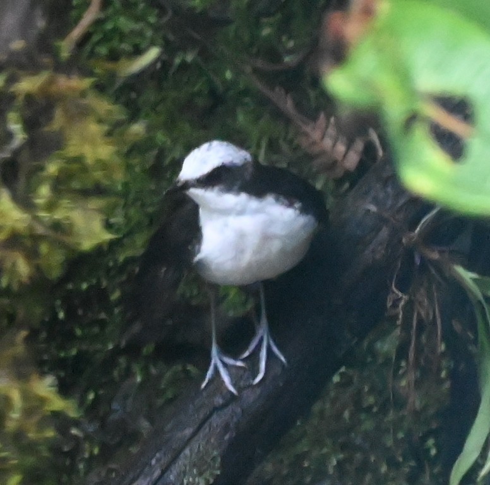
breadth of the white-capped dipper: 0.057 m
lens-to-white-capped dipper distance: 0.426 m
